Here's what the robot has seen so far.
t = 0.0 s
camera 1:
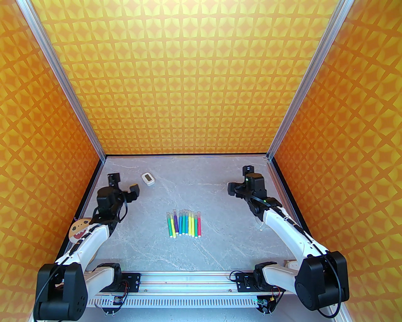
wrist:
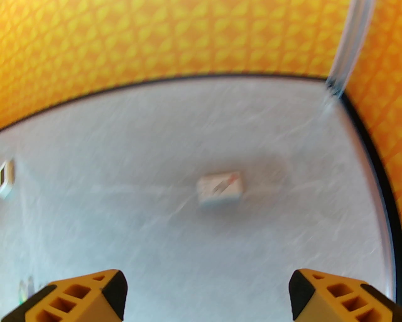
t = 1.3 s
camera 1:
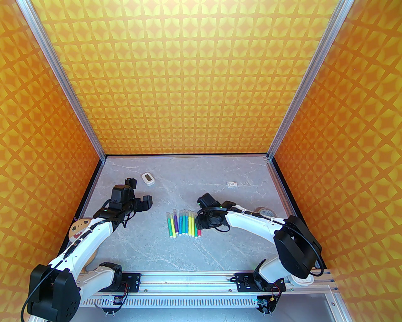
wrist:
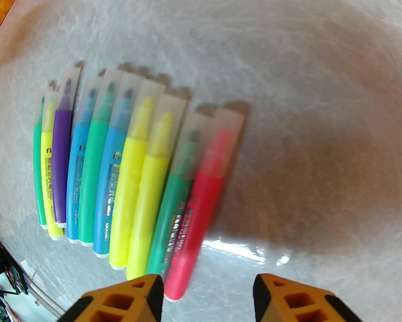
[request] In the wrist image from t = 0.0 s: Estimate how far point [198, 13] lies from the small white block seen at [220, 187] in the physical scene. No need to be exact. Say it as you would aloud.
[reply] Thirty-two centimetres
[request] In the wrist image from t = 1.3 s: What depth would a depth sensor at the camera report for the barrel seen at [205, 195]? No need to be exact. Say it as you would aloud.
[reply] Eleven centimetres
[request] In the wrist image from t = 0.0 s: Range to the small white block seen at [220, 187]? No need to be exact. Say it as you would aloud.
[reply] Twenty-eight centimetres
